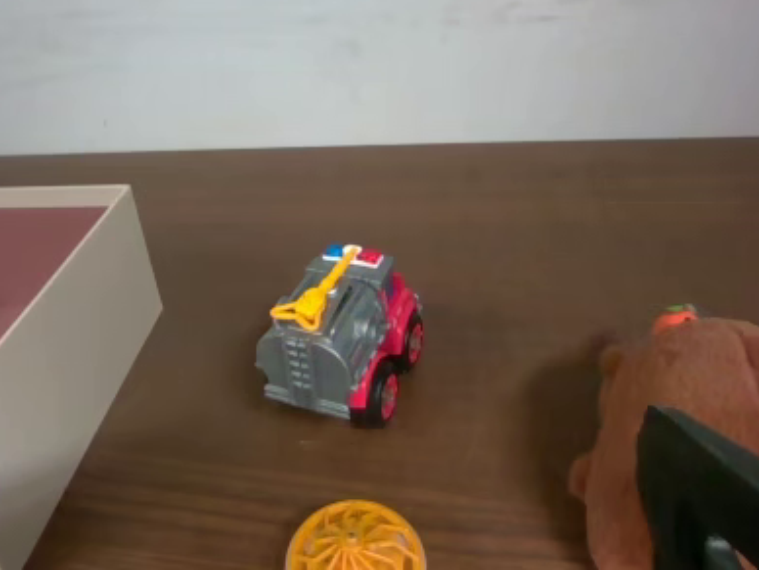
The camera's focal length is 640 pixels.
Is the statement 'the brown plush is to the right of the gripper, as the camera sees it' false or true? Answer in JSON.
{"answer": "true"}
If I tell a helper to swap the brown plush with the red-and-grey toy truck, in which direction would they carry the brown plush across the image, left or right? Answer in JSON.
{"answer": "left"}
